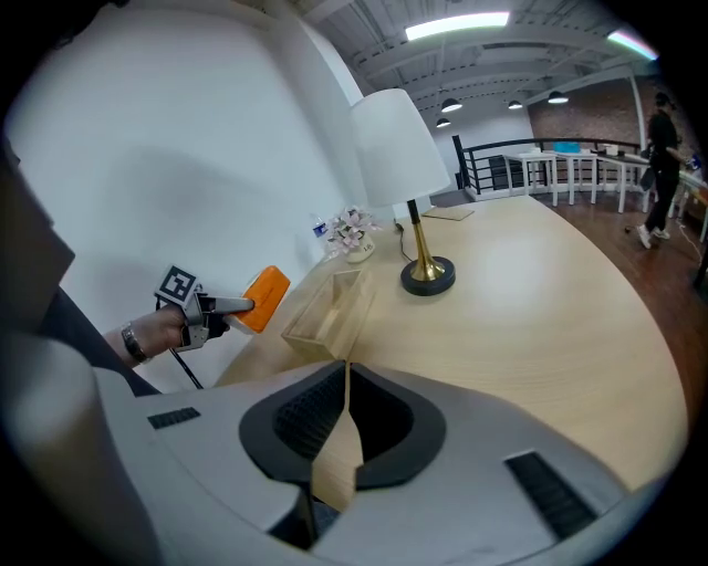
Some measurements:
Q1. depth of the spot at 464,189
Round it. Write numbers in words.
A1. three hundred sixty-seven centimetres

Q2. What's the distance to the container near 326,311 from the camera position? Round it. Write numbers in words.
A2. forty-three centimetres

Q3. what depth is the pack near 263,300 at
Round it. Write numbers in words.
A3. thirty-two centimetres

Q4. The spot at 351,297 is how far from the camera? Round it. Write numbers in words.
A4. thirty-three centimetres

Q5. I'd like the distance from the camera to the spot at 428,169. Round it. Write numbers in words.
A5. twenty-one centimetres

Q6. Give the depth of the spot at 439,139 relative to the camera. Round it. Write numbers in words.
A6. three hundred sixty-seven centimetres

Q7. What's the camera depth reading for the spot at 323,132? Round it. Write numbers in words.
A7. eighty-eight centimetres

